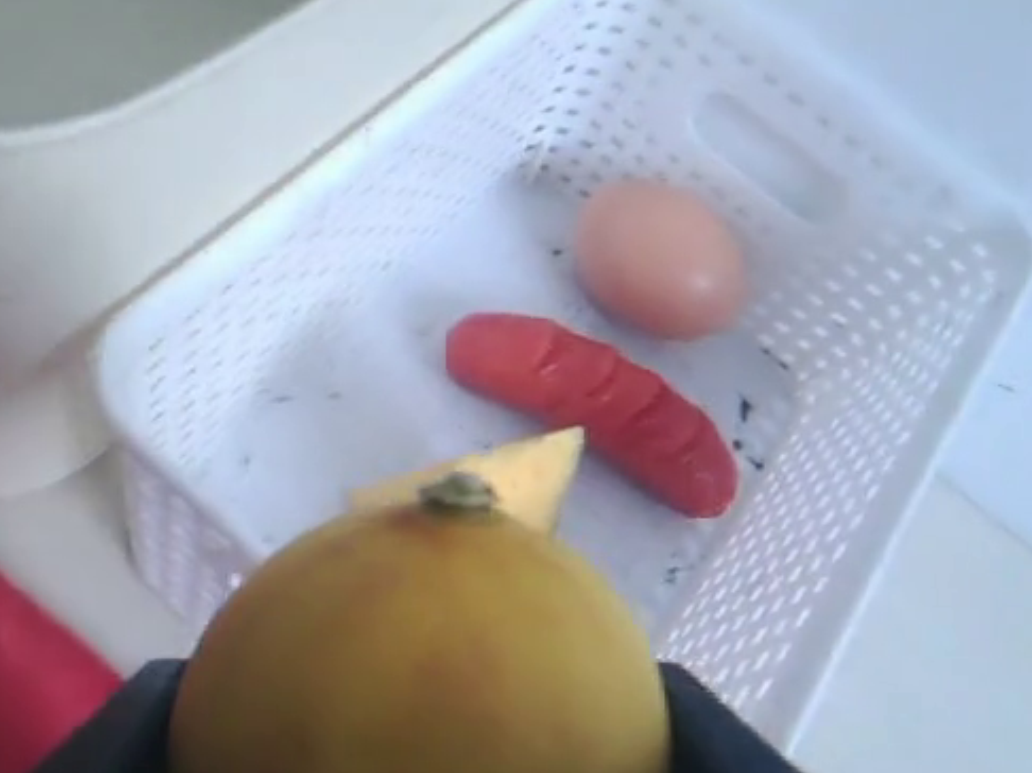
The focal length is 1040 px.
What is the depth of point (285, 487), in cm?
28.2
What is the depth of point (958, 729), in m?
0.309
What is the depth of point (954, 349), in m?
0.268
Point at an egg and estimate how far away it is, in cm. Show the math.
Location: (655, 255)
Edge pixels: (575, 247), (743, 272)
Size in pixels = sqrt((743 - 575)**2 + (272 - 247)**2) = 170 px
Actual size ~ 5.1 cm
Distance = focal length * actual size / size in pixels = 1040 * 5.1 / 170 = 31.2 cm
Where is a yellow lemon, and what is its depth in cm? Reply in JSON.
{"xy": [423, 723], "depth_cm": 8.6}
